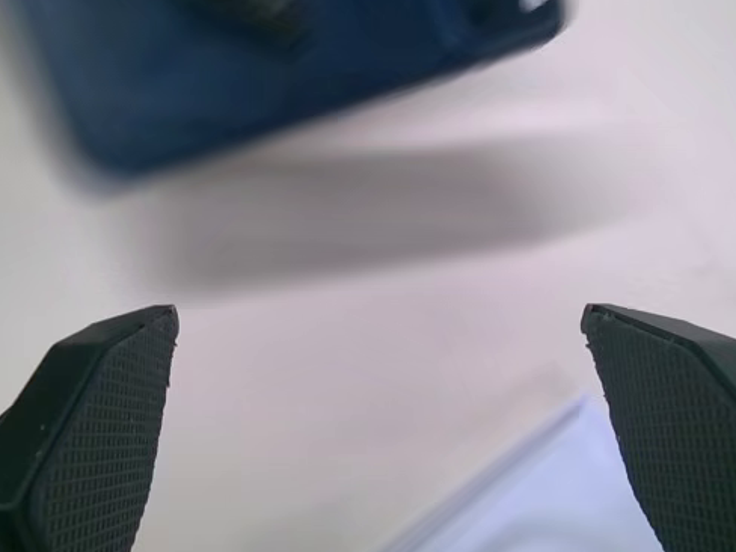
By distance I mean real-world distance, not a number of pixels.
From the point at column 566, row 231 to the point at column 139, row 358 it is 19.4 cm.
Measured point to point, the point at column 471, row 459 and the point at column 691, row 391 are 9.9 cm apart.
Depth comparison of the point at column 566, row 231 and the point at column 634, row 395: the farther is the point at column 566, row 231.
The point at column 486, row 472 and the point at column 246, row 549 are 7.0 cm apart.
For the point at column 471, row 459 versus the point at column 691, row 391, the deeper object is the point at column 471, row 459.
